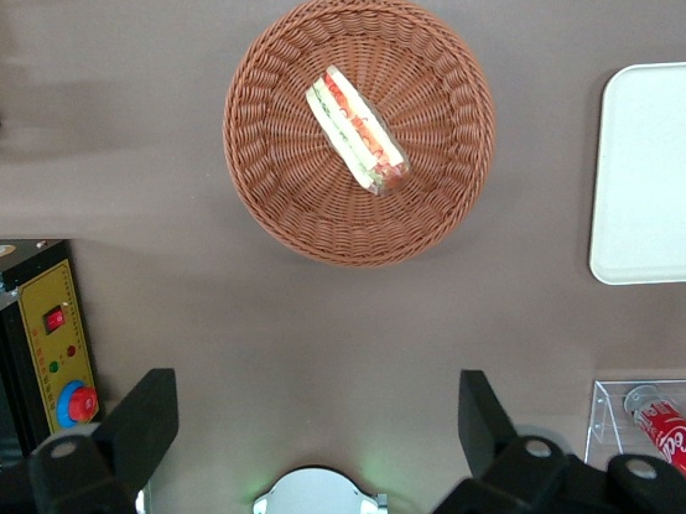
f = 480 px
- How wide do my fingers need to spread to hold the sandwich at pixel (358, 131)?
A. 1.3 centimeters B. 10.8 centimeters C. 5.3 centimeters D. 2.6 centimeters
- C. 5.3 centimeters
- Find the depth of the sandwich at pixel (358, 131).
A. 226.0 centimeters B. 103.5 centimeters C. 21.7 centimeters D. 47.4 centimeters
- D. 47.4 centimeters
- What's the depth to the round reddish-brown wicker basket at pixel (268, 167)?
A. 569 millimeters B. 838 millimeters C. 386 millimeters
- A. 569 millimeters
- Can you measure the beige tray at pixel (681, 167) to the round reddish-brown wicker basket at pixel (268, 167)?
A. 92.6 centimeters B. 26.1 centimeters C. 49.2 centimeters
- C. 49.2 centimeters
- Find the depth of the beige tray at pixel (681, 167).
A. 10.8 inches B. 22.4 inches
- B. 22.4 inches
